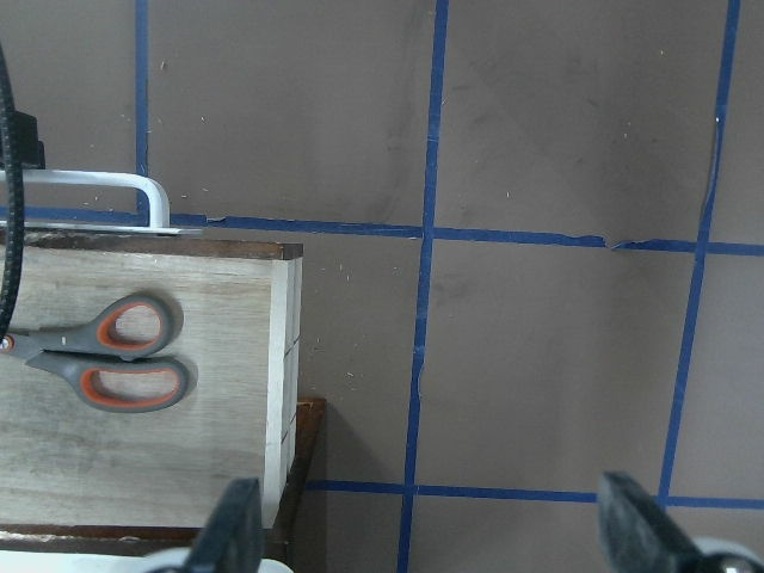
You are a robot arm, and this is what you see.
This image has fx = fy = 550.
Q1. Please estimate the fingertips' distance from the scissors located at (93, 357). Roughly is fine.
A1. Around 282 mm

